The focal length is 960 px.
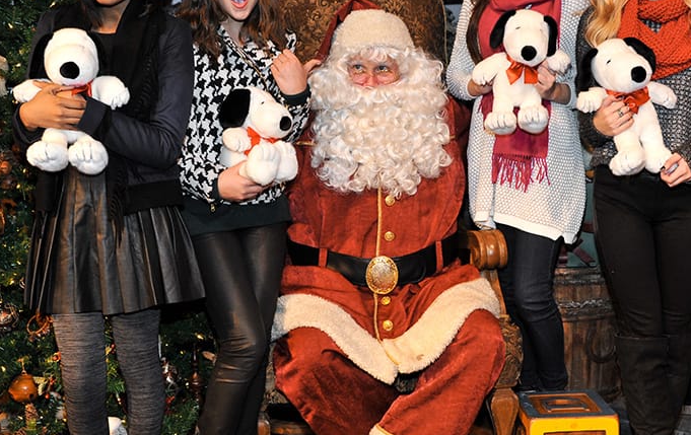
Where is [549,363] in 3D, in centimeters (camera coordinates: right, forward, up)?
(65, 306, -47)

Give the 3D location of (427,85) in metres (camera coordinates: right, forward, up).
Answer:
(0.26, 2.96, 0.41)

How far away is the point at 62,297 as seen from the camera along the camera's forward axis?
7.72ft

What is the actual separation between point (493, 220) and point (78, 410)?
135 centimetres

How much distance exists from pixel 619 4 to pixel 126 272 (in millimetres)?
1513

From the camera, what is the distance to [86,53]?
223 centimetres

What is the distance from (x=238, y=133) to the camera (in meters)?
2.51

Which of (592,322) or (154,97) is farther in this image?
(592,322)

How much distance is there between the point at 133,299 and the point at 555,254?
132cm

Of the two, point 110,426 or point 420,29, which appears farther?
point 420,29

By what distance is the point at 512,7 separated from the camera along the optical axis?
112 inches

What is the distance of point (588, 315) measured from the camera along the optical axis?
3.26m

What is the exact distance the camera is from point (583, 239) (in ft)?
11.5

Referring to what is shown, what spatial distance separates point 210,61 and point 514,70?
86 cm

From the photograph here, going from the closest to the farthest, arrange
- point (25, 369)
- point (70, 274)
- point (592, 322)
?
1. point (70, 274)
2. point (25, 369)
3. point (592, 322)

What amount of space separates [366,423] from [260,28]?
1.17 meters

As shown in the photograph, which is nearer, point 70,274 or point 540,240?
point 70,274

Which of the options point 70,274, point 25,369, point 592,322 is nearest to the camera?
point 70,274

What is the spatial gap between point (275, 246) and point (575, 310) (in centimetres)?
117

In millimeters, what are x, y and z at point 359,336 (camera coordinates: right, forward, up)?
(41, 2778, -343)

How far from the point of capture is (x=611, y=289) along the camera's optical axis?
2.84 meters

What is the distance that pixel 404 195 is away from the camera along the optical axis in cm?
295

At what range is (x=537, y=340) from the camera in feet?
9.90
